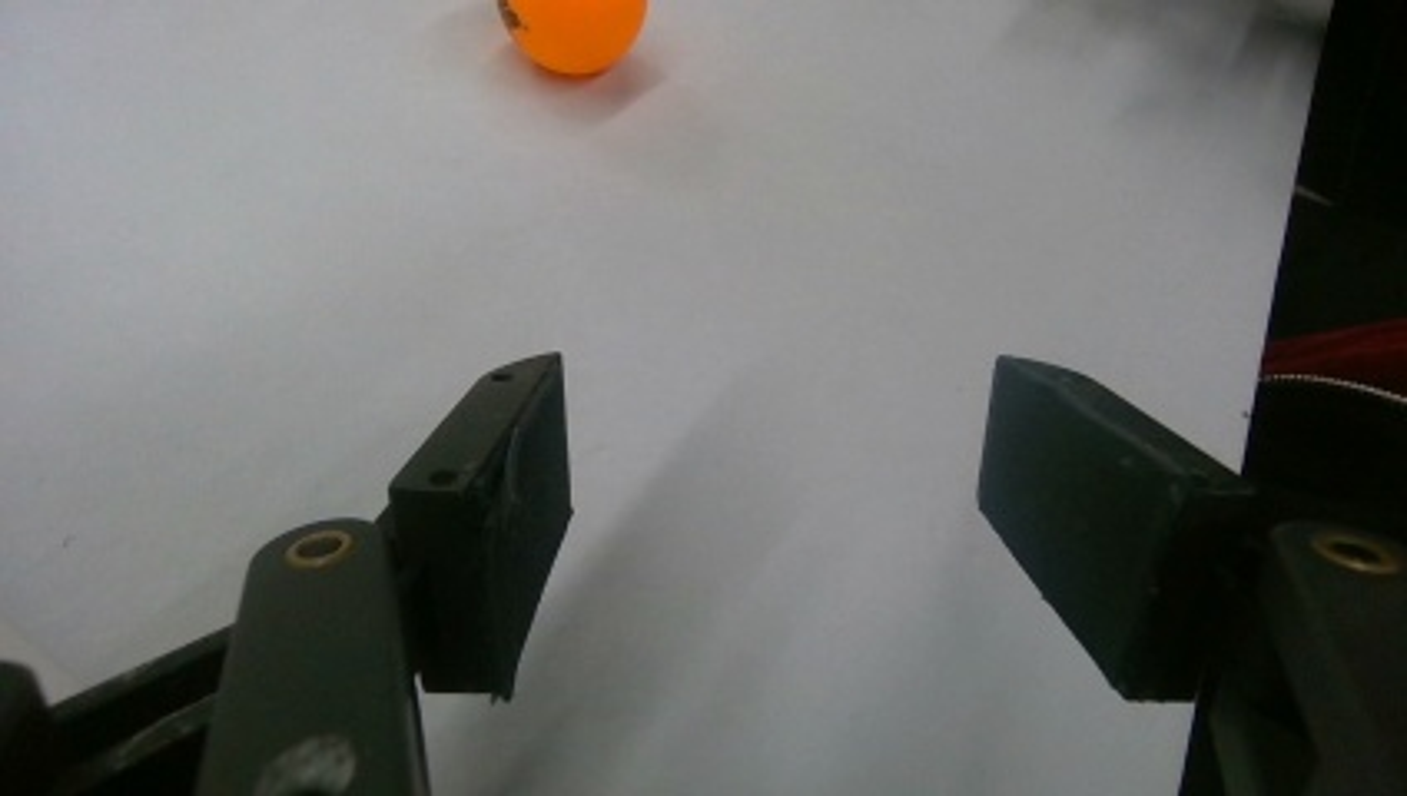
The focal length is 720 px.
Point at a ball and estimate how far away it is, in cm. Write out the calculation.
Location: (572, 34)
Endpoints: (512, 38), (635, 38)
Size in the image = 635 - 512 = 123 px
Actual size ≈ 3.2 cm
Distance from the camera = focal length · actual size / size in the image = 720 · 3.2 / 123 = 18.7 cm
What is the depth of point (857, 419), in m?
0.16
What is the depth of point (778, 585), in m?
0.14
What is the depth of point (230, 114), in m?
0.18
